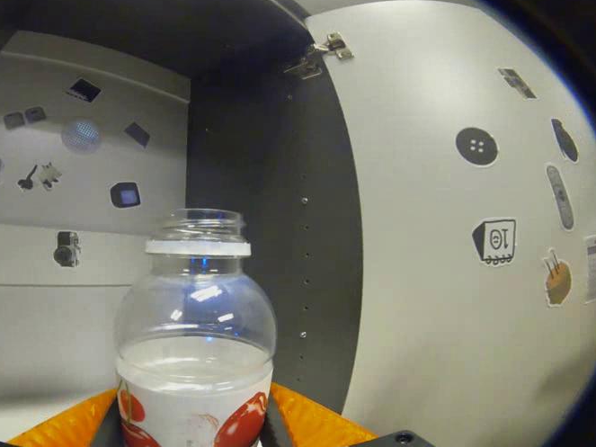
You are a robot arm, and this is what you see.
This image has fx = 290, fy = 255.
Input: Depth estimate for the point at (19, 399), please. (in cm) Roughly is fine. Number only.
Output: 15
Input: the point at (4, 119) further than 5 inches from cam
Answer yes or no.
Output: yes
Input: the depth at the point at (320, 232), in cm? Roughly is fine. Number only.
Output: 30
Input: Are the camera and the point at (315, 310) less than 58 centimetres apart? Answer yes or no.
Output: yes
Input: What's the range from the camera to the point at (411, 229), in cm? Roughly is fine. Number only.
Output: 25
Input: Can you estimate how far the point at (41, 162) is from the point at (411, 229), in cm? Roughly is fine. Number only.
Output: 42
